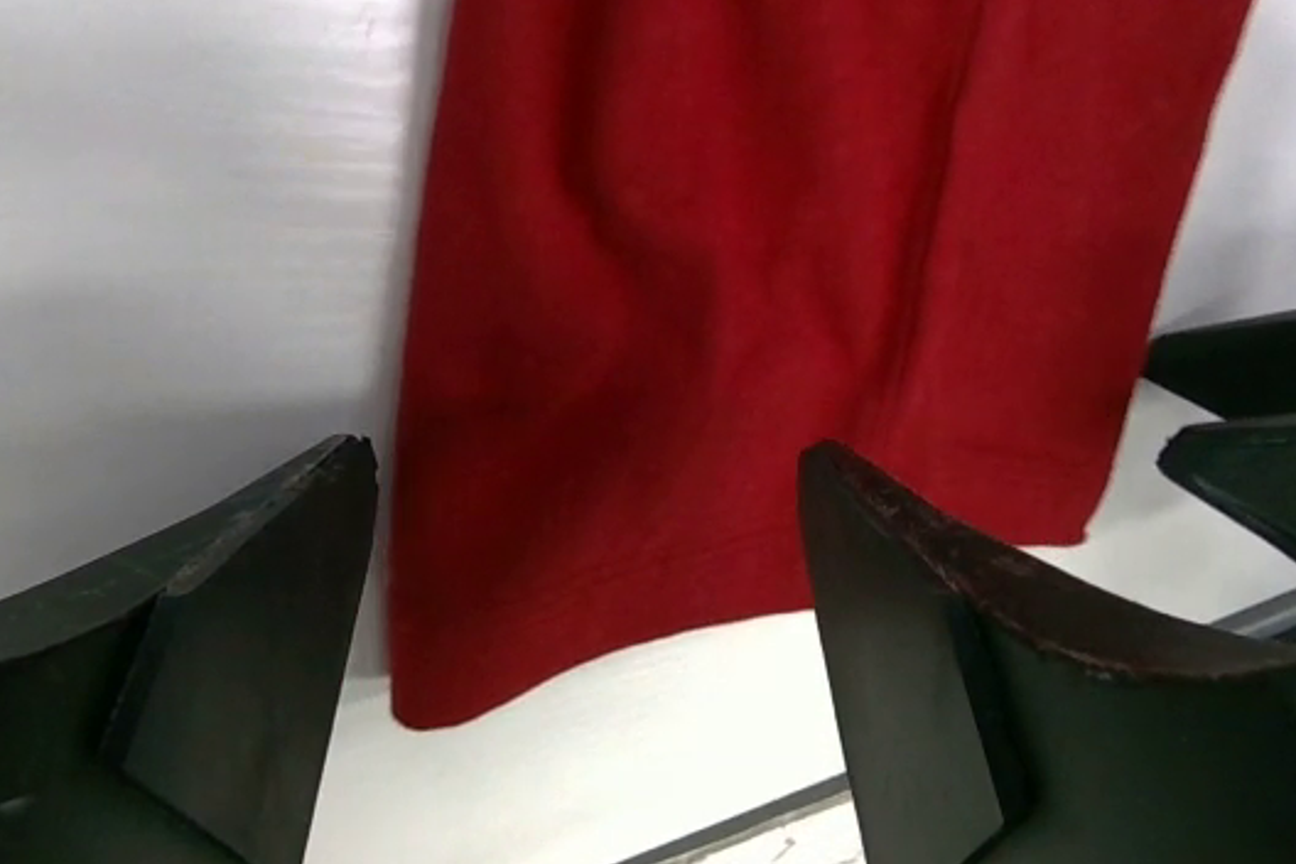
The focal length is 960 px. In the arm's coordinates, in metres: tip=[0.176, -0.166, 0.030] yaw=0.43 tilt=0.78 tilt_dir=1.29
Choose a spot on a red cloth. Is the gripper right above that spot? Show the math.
Red cloth: at (845, 42)
Where the gripper would land: (525, 413)
Error right in the picture ~ 0.064 m
Error up in the picture ~ 0.061 m
Picture right, in the arm's axes = (cos(yaw), sin(yaw)) = (cos(0.43), sin(0.43)) = (0.909, 0.417)
Picture up, in the arm's axes = (-sin(yaw), cos(yaw)) = (-0.417, 0.909)
Move = error right * picture right + error up * picture up = 0.064 * (0.909, 0.417) + 0.061 * (-0.417, 0.909) = (0.033, 0.082) m
Target = tip + move = (0.176, -0.166) + (0.033, 0.082) = (0.209, -0.084) m
Distance to move = sqrt(0.033**2 + 0.082**2) = 0.088 m
Lined up (within 0.02 m)? 0.088 >= 0.02, so no
